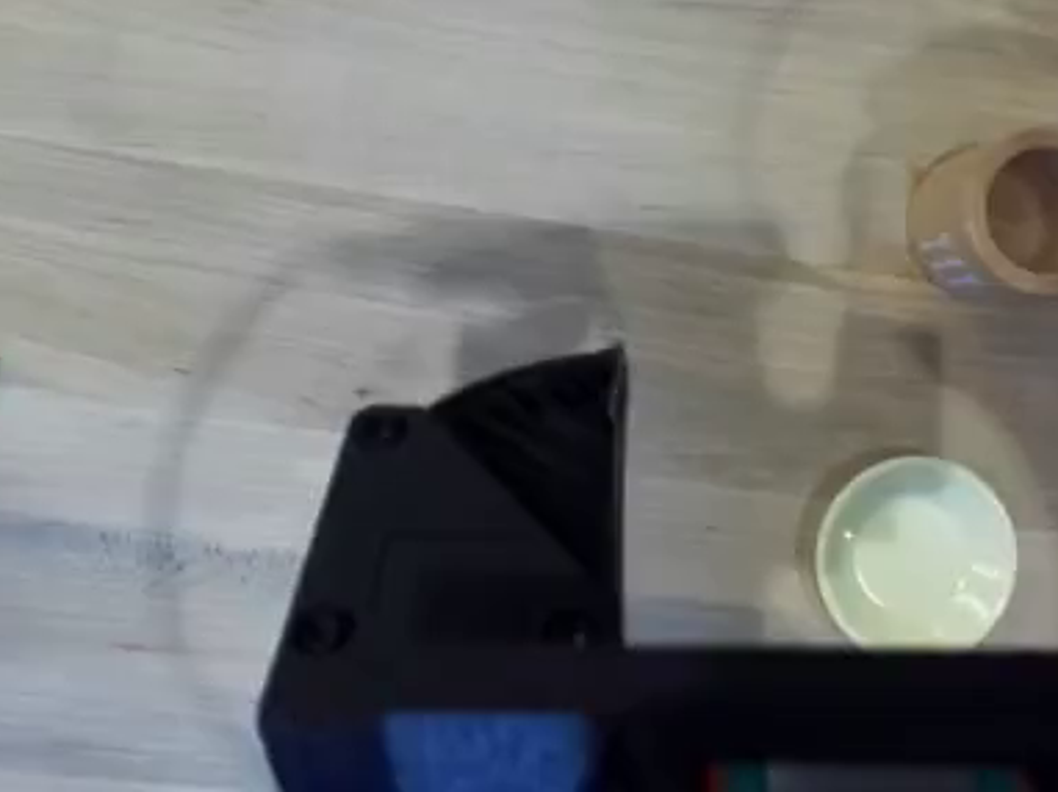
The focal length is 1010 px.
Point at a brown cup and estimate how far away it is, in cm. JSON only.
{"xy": [1012, 220], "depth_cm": 39.1}
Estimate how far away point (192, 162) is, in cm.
37.9
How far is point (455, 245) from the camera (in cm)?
38.6
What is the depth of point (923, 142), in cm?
40.2
